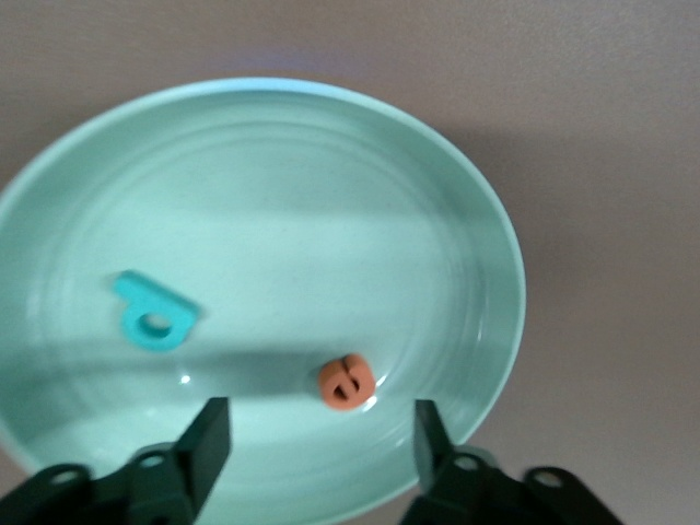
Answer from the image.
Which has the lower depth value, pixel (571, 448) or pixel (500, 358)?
Pixel (500, 358).
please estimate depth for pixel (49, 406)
Approximately 159mm.
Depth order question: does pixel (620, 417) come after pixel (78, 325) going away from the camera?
Yes.
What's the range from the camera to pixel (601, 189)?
Approximately 184mm.
